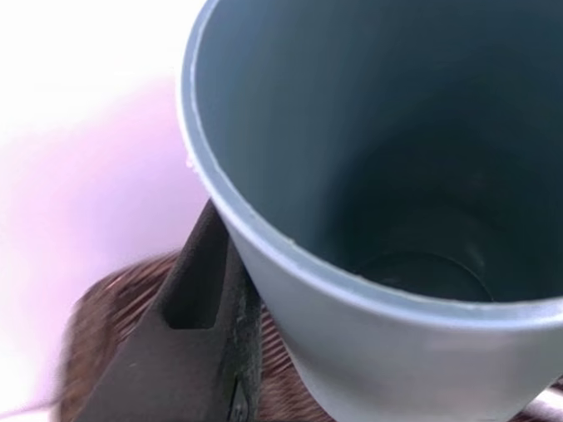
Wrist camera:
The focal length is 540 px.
Operator: How far is point (11,321) from me, looking through this camera? Report lengths in mm. Number only.
Robot: 346
Operator: Camera distance of point (79,287)? Report lengths in mm. Number only.
Robot: 340
Operator: So is point (8,222) further from the camera than 700 millimeters, would you say?
Robot: No
Operator: At what distance from the camera does point (174,360) appear? Report lengths in mm. Number only.
Robot: 69
Operator: what is distance between point (84,172) and point (11,321)
Report lengths in mm. Number only.
Robot: 112
